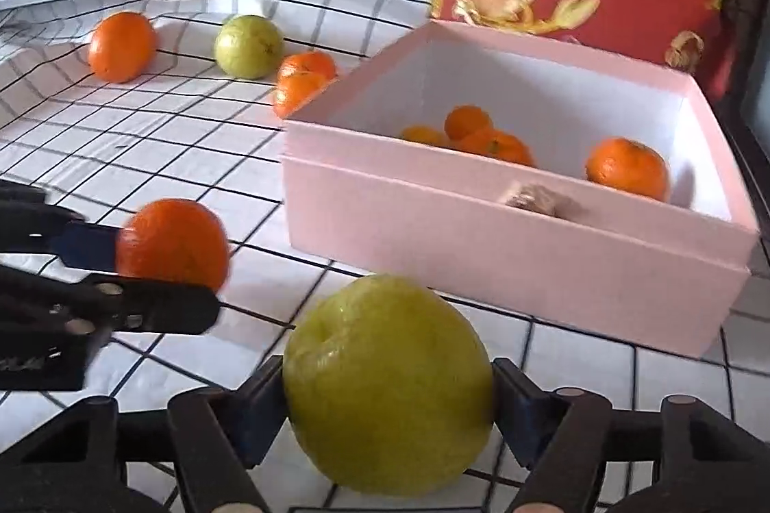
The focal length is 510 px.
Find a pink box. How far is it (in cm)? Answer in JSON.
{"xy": [520, 251], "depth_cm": 19.7}
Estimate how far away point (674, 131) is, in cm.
31.4
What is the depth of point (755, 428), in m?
0.16
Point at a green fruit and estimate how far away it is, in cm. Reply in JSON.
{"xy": [249, 46], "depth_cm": 39.4}
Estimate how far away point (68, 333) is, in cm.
10.7
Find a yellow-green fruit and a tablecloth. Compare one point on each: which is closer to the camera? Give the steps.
Yellow-green fruit: pixel (386, 384), depth ≈ 9.4 cm
Tablecloth: pixel (164, 141), depth ≈ 33.9 cm
Compare the depths: 9.4 < 33.9
Closer: yellow-green fruit
